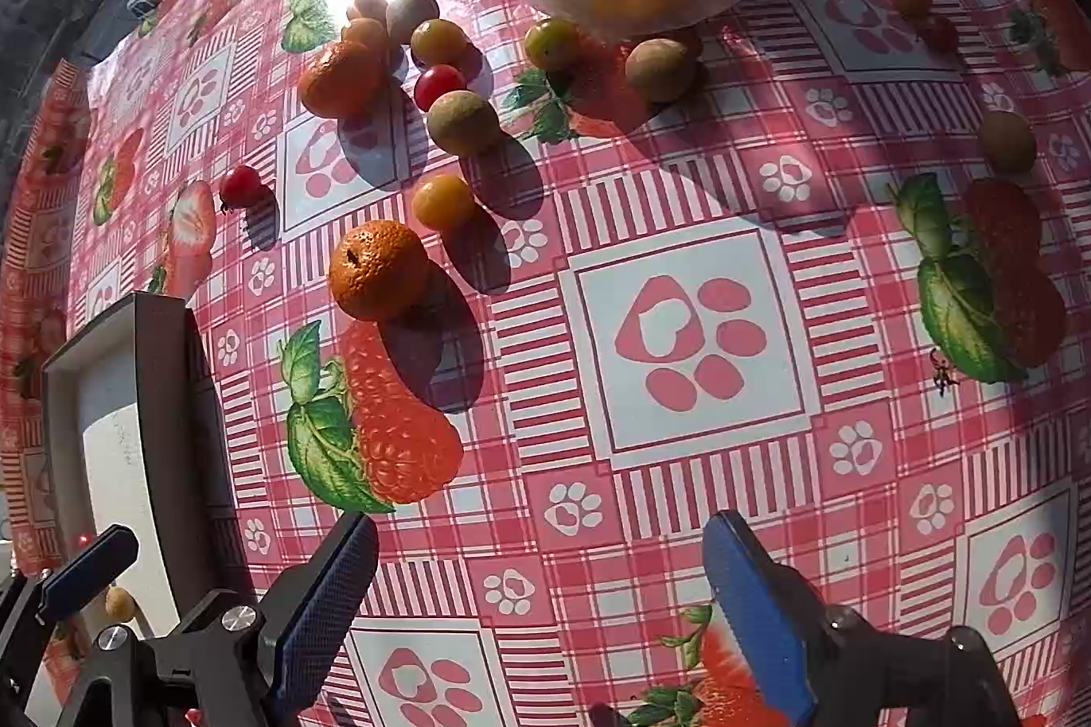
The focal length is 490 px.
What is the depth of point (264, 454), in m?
0.199
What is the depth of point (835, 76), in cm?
13.5
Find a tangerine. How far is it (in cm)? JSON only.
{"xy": [380, 267], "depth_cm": 15.1}
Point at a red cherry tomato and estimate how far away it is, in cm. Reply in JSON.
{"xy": [438, 80], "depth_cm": 16.1}
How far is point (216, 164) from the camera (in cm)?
21.9
